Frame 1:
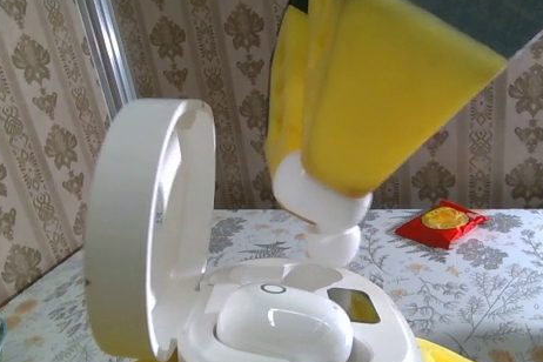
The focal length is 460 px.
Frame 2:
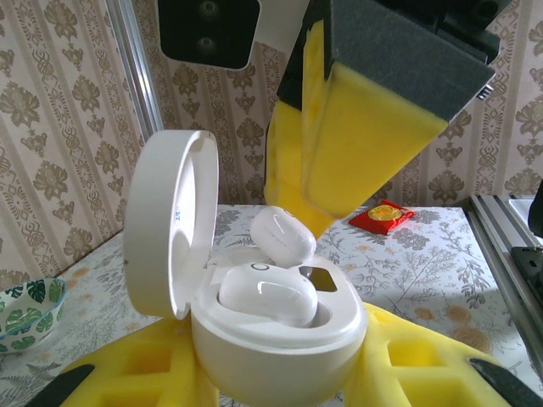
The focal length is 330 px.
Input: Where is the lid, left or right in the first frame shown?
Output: left
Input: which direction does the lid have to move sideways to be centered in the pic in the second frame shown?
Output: right
